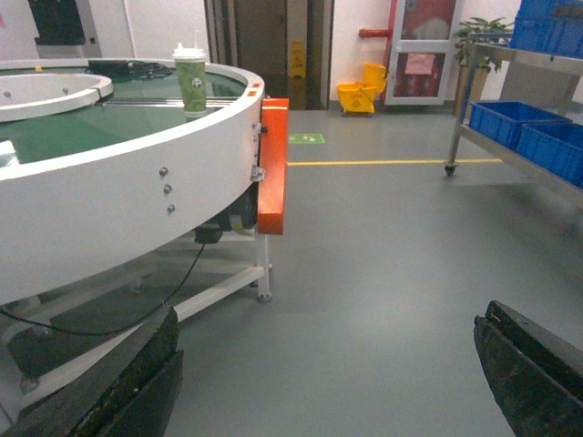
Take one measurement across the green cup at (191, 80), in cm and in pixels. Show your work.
Physical span: about 6.8 cm
Endpoints: (178, 80), (204, 80)
Apparent span = 204 - 178 = 26 px
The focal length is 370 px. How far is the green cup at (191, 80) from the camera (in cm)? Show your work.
Distance = focal length * physical span / apparent span = 370 * 6.8 / 26 = 96.8 cm
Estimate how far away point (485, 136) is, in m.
2.294
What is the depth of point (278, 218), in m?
1.172
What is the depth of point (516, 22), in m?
2.165
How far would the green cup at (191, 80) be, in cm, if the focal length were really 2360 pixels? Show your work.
Distance = focal length * physical span / apparent span = 2360 * 6.8 / 26 = 617.2 cm
